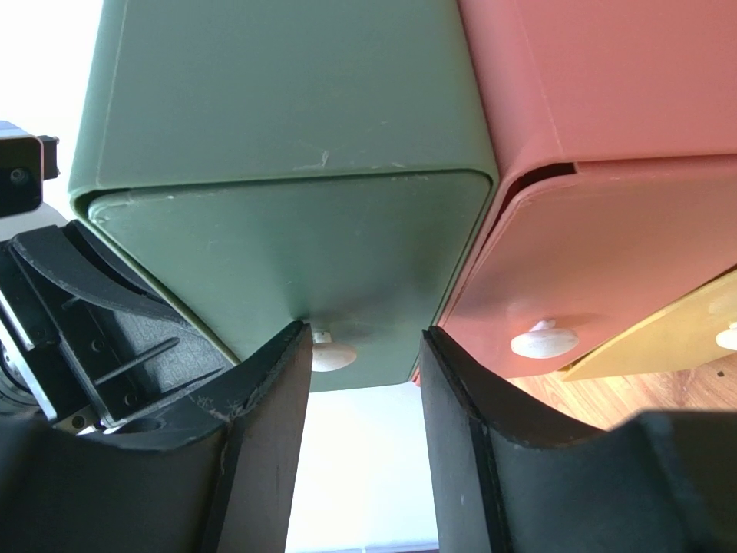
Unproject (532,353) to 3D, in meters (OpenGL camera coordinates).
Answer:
(0.057, -0.027, -0.173)

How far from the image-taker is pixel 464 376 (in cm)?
9.9

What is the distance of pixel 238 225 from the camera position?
9.0cm

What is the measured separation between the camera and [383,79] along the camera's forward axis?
8.8 cm

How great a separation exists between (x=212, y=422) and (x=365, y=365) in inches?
4.86

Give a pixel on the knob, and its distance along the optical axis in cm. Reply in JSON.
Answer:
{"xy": [332, 359], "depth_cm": 16.5}

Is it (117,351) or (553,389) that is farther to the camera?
(553,389)

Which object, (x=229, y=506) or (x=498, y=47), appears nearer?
(x=229, y=506)

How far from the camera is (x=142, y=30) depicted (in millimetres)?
90

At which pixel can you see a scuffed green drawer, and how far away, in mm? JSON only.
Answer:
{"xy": [305, 253], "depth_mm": 103}

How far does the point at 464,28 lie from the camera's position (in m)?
0.10

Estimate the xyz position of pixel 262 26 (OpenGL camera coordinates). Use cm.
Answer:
(-2.0, 4.6, -9.1)

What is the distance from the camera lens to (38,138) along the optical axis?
0.808 feet

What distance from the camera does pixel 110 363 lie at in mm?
235

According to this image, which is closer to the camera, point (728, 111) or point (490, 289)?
point (728, 111)

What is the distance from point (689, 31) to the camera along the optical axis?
0.09 meters

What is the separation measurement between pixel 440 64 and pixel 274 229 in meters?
0.04

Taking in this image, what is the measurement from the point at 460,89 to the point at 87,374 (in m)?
0.22

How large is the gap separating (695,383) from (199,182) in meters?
0.28
